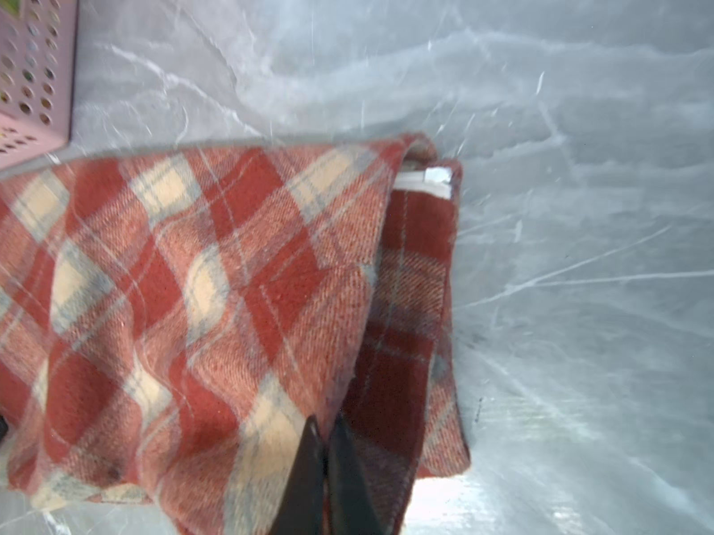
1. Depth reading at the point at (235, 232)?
19.2 centimetres from the camera.
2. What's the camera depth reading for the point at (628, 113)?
That's 17.5 centimetres.
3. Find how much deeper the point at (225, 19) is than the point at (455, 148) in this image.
I'd say 5.0 centimetres.
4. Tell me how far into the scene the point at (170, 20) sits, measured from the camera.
Estimated at 25.4 centimetres.
